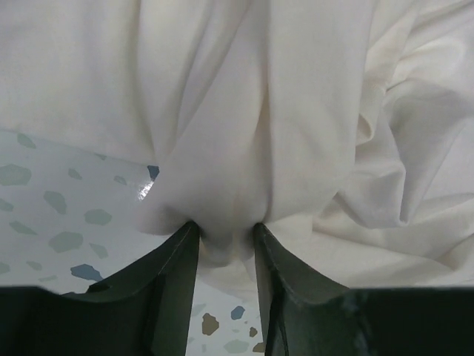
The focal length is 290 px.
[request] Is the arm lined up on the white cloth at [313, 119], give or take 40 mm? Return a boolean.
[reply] False
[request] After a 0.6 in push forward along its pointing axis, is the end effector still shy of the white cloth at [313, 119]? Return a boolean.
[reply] True
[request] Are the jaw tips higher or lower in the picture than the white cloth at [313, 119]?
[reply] Lower
